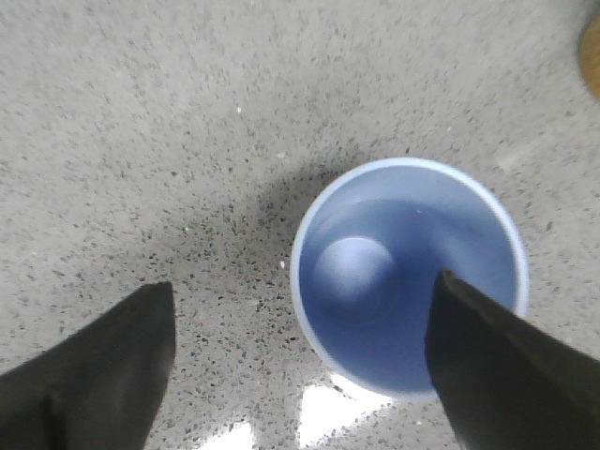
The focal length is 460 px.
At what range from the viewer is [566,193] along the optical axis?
0.861 ft

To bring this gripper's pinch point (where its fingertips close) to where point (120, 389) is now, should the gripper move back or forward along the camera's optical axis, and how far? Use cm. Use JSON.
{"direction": "back", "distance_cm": 3.0}

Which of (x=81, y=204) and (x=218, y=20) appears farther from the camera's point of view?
(x=218, y=20)

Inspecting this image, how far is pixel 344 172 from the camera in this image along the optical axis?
257mm

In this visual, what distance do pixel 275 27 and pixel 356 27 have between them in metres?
0.048

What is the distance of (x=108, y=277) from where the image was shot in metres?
0.239

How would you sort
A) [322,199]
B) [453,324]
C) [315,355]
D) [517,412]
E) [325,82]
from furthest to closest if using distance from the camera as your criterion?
1. [325,82]
2. [315,355]
3. [322,199]
4. [453,324]
5. [517,412]

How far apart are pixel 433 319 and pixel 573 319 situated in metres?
0.182

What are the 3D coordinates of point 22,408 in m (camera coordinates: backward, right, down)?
(-0.061, -0.036, 0.027)

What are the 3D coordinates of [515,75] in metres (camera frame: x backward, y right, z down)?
(-0.271, 0.125, -0.076)

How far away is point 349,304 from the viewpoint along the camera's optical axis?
0.797 feet

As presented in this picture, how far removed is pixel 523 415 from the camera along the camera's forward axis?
0.243ft

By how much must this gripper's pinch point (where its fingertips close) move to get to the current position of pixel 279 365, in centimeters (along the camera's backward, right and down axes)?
(-12.0, -1.0, 4.8)

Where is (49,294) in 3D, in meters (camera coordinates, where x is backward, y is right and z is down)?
(-0.236, -0.127, 0.045)

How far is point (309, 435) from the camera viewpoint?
23.2 centimetres

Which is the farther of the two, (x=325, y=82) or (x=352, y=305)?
(x=325, y=82)

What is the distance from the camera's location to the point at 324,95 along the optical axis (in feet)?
0.865

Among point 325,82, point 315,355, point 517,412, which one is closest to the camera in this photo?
point 517,412

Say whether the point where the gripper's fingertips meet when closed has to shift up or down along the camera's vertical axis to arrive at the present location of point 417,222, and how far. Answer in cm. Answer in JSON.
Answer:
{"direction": "up", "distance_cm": 2.6}

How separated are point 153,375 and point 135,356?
0.037 ft

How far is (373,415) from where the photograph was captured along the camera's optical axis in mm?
235

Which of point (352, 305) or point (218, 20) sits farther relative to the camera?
point (218, 20)

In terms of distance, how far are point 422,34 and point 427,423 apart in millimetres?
214

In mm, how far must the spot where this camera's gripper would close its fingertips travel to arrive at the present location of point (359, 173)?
58

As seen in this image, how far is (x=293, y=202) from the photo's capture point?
25.2 centimetres

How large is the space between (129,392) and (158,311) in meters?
0.018

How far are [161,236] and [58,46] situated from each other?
0.121 meters
